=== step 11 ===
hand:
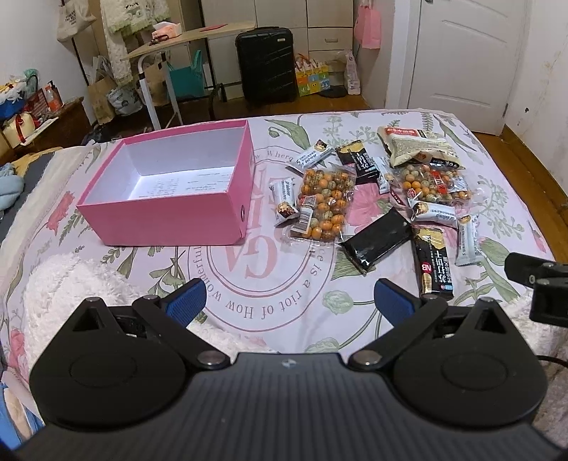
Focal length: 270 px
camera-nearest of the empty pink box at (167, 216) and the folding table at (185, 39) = The empty pink box.
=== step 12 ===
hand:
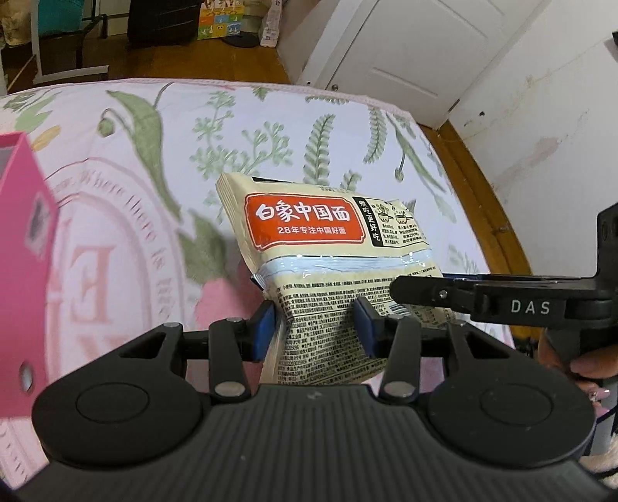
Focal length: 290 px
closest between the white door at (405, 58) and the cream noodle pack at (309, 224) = The cream noodle pack.
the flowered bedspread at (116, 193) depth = 0.240 meters.
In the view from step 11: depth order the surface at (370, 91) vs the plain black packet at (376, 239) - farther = The surface at (370, 91).
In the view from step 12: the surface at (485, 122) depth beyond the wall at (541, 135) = 0.297 meters.
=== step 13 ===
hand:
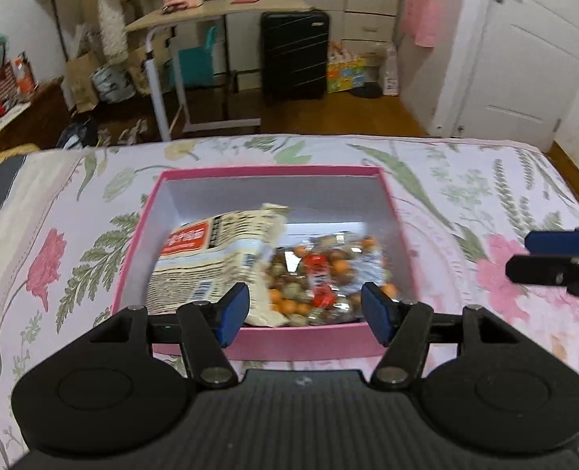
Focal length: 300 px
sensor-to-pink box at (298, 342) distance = 0.258 meters.
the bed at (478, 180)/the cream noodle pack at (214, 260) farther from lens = The bed.
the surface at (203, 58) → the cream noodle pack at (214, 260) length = 1.361 meters.
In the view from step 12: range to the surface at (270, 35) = 1.326 meters.
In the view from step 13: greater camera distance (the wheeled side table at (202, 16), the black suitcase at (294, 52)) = The black suitcase.
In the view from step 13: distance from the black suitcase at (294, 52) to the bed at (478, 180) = 1.241 meters.
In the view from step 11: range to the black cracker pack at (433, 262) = 0.334 meters.
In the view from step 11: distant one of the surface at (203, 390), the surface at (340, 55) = The surface at (340, 55).
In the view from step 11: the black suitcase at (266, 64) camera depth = 1.483 meters.
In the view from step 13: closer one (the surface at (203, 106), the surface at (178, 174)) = The surface at (178, 174).
